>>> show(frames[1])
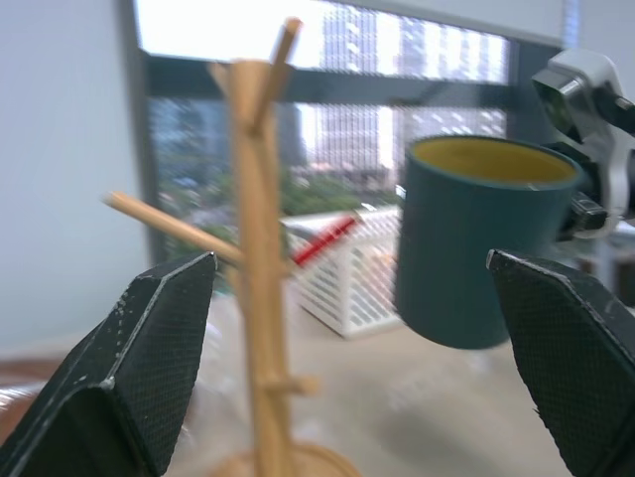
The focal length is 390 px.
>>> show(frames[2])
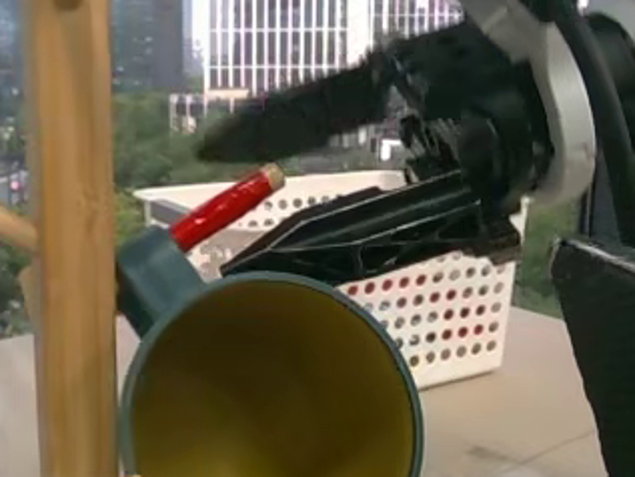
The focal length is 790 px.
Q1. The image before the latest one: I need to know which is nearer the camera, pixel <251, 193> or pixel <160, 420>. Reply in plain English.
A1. Pixel <160, 420> is in front.

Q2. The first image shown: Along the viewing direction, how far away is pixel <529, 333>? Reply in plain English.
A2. The camera is 0.083 m from pixel <529, 333>.

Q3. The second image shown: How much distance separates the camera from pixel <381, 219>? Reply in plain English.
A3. About 0.233 m from the camera.

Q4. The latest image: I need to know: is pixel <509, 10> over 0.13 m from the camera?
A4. Yep

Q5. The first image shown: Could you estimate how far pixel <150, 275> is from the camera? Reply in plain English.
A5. 0.077 m.

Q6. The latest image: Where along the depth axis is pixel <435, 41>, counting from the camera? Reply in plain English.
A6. Depth: 0.259 m.

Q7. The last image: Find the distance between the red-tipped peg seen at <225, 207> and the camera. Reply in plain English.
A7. Close to 0.223 m.

